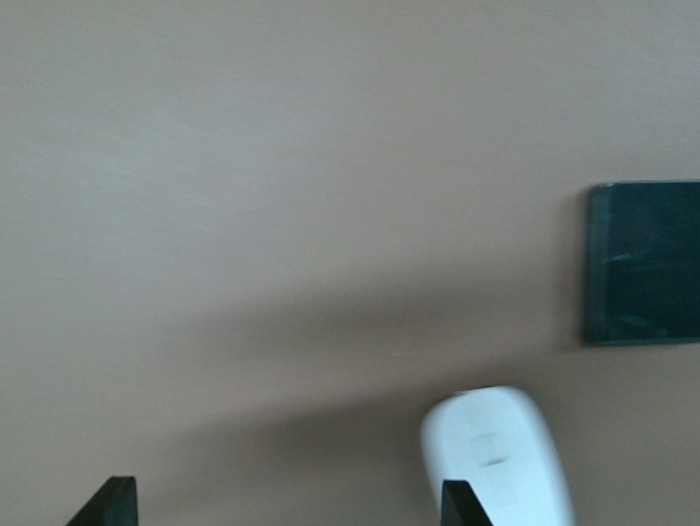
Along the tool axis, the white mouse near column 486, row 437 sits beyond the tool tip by 99 millimeters.
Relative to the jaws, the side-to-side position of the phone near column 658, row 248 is 179 millimeters to the right.
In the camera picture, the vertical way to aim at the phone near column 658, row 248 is up.
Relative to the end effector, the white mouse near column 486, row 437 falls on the right.
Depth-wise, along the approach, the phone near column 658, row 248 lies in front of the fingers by 102 millimeters.
